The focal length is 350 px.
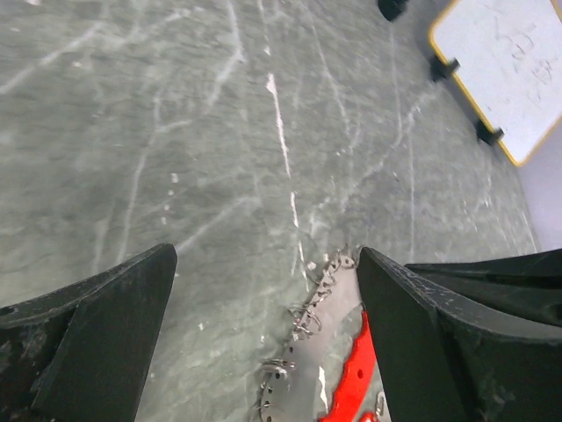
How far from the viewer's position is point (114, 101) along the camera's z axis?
218 millimetres

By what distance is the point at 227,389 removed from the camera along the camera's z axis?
0.215 metres

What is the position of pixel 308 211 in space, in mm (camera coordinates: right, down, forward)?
(24, -2, 296)

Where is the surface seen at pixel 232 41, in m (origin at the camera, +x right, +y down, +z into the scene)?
(-0.041, -0.147, 0.293)

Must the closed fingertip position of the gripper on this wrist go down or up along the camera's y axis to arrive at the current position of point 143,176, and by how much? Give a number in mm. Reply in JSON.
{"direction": "up", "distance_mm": 42}

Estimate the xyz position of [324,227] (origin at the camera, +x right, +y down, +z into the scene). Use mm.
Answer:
(39, 12, 304)

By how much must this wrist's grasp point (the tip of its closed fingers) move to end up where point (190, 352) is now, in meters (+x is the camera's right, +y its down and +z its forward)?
(-0.055, 0.066, 0.058)

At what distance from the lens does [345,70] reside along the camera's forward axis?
38.8 centimetres

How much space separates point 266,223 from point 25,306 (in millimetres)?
192

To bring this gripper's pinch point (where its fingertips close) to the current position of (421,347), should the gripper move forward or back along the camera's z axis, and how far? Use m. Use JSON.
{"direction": "back", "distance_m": 0.064}

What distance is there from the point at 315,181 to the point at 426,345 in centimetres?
23.7

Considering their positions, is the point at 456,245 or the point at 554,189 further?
the point at 554,189

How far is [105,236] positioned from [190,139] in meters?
0.090

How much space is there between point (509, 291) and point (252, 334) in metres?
0.155

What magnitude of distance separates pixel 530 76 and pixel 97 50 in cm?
64.5

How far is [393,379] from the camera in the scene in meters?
0.106

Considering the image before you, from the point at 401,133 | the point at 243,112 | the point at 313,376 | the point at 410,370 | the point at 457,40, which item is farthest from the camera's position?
the point at 457,40

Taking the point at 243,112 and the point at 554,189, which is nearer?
the point at 243,112

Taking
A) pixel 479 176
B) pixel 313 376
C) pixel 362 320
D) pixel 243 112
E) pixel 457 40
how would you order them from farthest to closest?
pixel 479 176, pixel 457 40, pixel 362 320, pixel 243 112, pixel 313 376

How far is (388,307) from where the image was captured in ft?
0.364

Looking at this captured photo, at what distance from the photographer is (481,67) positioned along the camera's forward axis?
531 millimetres

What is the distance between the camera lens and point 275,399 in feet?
0.764

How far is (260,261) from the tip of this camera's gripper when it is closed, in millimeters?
107

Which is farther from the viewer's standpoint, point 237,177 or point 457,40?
point 457,40

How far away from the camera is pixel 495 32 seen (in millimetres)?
525

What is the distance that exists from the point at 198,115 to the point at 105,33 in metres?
0.078

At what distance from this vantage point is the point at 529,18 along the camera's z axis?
537 millimetres
